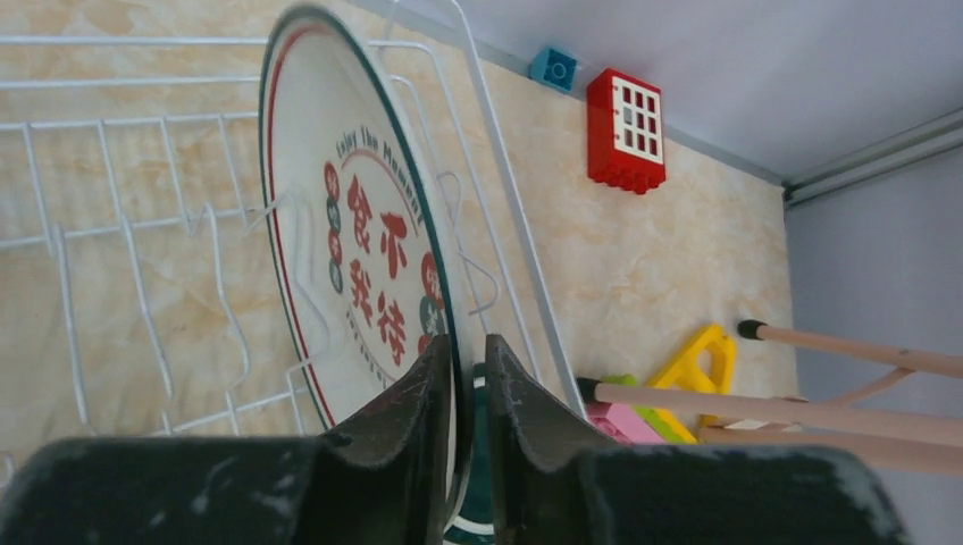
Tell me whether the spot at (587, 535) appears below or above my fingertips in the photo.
Below.
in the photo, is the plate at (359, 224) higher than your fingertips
Yes.
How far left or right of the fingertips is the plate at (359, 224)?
Left by 0.045 m.
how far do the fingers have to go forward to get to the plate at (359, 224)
Approximately 0.062 m.
